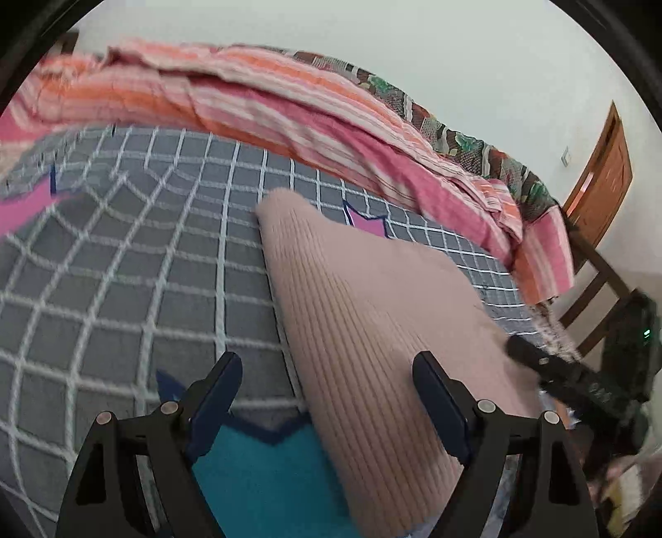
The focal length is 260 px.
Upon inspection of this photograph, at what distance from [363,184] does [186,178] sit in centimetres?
29.3

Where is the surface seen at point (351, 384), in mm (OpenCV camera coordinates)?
(12, 46, 116)

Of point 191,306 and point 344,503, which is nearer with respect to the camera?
point 344,503

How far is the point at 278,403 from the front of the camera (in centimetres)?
12.2

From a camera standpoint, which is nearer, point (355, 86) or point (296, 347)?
point (296, 347)

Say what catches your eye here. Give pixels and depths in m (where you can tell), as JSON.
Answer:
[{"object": "grey checked bed cover", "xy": [124, 265], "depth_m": 0.138}, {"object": "brown door", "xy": [600, 178]}]

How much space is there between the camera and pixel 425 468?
0.082m

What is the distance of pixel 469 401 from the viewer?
0.076m

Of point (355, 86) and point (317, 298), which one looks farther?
point (355, 86)

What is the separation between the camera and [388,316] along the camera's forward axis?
0.153 metres

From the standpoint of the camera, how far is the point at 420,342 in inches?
5.56

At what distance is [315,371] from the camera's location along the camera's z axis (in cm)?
12.8

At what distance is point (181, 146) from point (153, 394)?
12.63 inches

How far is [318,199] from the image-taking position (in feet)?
1.145

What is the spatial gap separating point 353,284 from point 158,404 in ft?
0.448

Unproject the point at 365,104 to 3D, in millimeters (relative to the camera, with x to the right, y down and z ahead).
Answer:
(69, -333, 372)

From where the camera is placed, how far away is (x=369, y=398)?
0.358 feet

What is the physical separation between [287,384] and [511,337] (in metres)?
0.177
